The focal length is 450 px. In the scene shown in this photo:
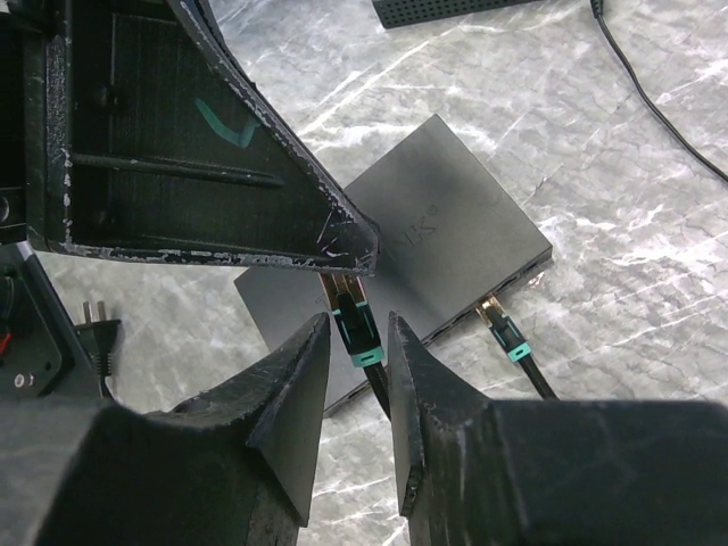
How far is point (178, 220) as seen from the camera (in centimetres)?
12.1

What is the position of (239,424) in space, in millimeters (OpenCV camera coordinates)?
(-18, 21, 61)

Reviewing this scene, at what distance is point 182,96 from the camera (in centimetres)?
11.4

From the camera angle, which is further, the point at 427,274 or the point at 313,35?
the point at 313,35

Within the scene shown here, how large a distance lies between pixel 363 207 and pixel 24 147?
0.171m

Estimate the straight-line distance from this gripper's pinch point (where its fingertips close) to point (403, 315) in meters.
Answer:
0.090

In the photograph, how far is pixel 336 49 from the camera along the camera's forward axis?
0.315m

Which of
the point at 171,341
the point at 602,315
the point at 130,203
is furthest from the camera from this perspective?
the point at 171,341

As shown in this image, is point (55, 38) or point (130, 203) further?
point (130, 203)

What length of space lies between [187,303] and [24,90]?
9.27 inches

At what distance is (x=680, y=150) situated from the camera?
0.227 m

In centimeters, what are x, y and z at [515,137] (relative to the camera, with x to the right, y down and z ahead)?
(8.3, -7.7, 25.9)

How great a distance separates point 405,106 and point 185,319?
0.691 ft

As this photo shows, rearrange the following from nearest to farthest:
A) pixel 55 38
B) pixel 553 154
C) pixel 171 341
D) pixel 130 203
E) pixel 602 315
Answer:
pixel 55 38 < pixel 130 203 < pixel 602 315 < pixel 553 154 < pixel 171 341

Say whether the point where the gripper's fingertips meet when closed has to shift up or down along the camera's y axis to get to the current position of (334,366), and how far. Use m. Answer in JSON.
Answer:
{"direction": "down", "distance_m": 0.034}

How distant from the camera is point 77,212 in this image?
107mm

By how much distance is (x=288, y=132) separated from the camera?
0.120 m

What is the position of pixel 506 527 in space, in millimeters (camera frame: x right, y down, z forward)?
(9, 18, 31)

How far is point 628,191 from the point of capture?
0.232 m

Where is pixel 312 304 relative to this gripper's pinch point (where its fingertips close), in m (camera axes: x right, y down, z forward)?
(-0.029, 0.001, 0.107)

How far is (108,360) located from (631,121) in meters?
0.380

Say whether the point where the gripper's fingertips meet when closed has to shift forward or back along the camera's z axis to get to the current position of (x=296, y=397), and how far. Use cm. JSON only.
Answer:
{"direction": "back", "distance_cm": 5.6}

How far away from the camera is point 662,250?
0.222 metres

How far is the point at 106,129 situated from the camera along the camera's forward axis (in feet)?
0.365

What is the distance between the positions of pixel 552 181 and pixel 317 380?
186 millimetres

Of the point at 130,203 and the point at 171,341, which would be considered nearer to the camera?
the point at 130,203

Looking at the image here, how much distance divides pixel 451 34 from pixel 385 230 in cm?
14.1
